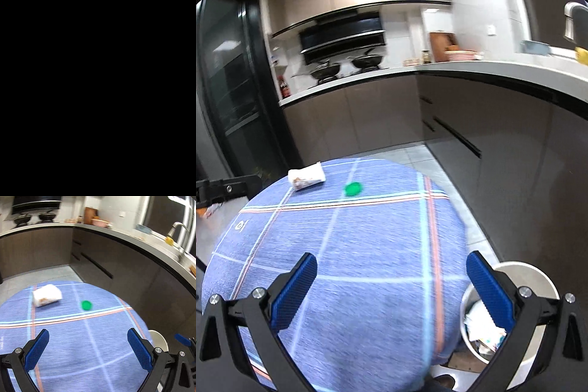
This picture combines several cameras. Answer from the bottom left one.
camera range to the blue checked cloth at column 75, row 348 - 0.227 m.
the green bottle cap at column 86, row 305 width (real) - 0.038 m.
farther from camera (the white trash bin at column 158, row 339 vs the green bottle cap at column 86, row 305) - The white trash bin.
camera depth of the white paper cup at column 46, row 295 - 0.277 m.
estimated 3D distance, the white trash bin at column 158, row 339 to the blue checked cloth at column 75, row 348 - 0.461 m.
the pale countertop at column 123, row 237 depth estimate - 0.600 m.
